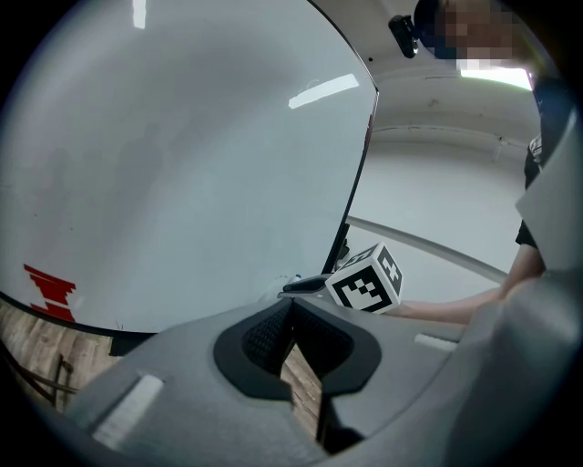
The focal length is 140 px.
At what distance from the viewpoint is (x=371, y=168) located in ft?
8.070

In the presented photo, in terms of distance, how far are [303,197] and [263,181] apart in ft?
0.334

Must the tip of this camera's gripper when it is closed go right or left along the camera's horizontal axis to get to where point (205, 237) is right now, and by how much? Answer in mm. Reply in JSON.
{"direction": "left", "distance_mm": 141}

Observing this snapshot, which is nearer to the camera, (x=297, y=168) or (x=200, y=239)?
(x=200, y=239)

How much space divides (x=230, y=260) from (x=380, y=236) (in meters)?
2.567

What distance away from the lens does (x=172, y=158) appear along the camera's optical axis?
13.1 cm

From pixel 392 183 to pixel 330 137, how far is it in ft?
8.573

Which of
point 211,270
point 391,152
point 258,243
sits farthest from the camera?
point 391,152

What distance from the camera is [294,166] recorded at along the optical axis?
253 mm

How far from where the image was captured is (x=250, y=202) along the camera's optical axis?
0.221 metres

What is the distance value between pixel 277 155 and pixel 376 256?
21.8cm

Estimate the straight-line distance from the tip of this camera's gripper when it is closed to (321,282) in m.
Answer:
0.125

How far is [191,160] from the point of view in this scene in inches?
5.79

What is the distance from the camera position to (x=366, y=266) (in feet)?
0.425

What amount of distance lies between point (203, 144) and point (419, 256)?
102.91 inches

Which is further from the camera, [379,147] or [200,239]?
[379,147]

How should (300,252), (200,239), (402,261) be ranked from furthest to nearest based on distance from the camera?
(402,261)
(300,252)
(200,239)

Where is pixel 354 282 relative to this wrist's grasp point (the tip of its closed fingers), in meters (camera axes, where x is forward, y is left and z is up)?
(0.026, -0.060, -0.002)

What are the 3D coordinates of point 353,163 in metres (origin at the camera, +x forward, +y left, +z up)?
(0.376, -0.189, 0.207)

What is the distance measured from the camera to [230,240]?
218 millimetres

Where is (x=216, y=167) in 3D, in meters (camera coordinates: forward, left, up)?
(0.171, 0.108, 0.091)

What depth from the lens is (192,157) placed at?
14.7cm

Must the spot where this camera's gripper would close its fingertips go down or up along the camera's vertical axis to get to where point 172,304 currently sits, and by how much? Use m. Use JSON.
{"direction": "down", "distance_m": 0.072}

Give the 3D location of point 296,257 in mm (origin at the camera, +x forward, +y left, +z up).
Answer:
(337, -11, -66)

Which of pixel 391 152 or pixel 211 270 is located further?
pixel 391 152

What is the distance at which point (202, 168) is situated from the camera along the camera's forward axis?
0.160m

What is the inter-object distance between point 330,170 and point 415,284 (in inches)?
94.82
